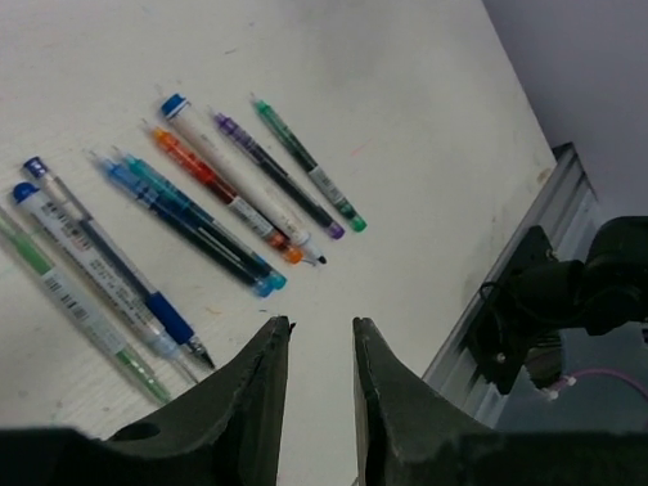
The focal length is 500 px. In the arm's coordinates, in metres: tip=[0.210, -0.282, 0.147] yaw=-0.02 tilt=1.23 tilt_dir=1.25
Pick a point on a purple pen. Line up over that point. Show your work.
Purple pen: pixel (228, 126)
Where the gripper would land: (161, 345)
Offset right in the image ~ 0.028 m
Offset up in the image ~ 0.132 m
Image right, in the arm's axes = (cos(yaw), sin(yaw)) = (cos(-0.02), sin(-0.02)) = (1.000, -0.020)
Image up, in the arm's axes = (-sin(yaw), cos(yaw)) = (0.020, 1.000)
Move = offset right * image right + offset up * image up = 0.028 * (1.000, -0.020) + 0.132 * (0.020, 1.000) = (0.031, 0.131) m
New position = tip + move = (0.210, -0.282) + (0.031, 0.131) = (0.241, -0.151) m
Distance to move = sqrt(0.031**2 + 0.131**2) = 0.135 m
Lined up before moving (within 0.02 m)? 0.135 >= 0.02, so no
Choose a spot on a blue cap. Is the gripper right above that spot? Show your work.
Blue cap: pixel (26, 189)
Where the gripper would land: (161, 345)
Offset right in the image ~ -0.068 m
Offset up in the image ~ 0.065 m
Image right, in the arm's axes = (cos(yaw), sin(yaw)) = (cos(-0.02), sin(-0.02)) = (1.000, -0.020)
Image up, in the arm's axes = (-sin(yaw), cos(yaw)) = (0.020, 1.000)
Move = offset right * image right + offset up * image up = -0.068 * (1.000, -0.020) + 0.065 * (0.020, 1.000) = (-0.067, 0.066) m
New position = tip + move = (0.210, -0.282) + (-0.067, 0.066) = (0.143, -0.216) m
Distance to move = sqrt((-0.067)**2 + 0.066**2) = 0.094 m
Lined up (within 0.02 m)? 0.094 >= 0.02, so no
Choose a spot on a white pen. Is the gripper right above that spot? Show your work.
White pen: pixel (225, 158)
Where the gripper would land: (161, 345)
Offset right in the image ~ 0.026 m
Offset up in the image ~ 0.108 m
Image right, in the arm's axes = (cos(yaw), sin(yaw)) = (cos(-0.02), sin(-0.02)) = (1.000, -0.020)
Image up, in the arm's axes = (-sin(yaw), cos(yaw)) = (0.020, 1.000)
Move = offset right * image right + offset up * image up = 0.026 * (1.000, -0.020) + 0.108 * (0.020, 1.000) = (0.028, 0.107) m
New position = tip + move = (0.210, -0.282) + (0.028, 0.107) = (0.238, -0.175) m
Distance to move = sqrt(0.028**2 + 0.107**2) = 0.111 m
Lined up (within 0.02 m)? 0.111 >= 0.02, so no
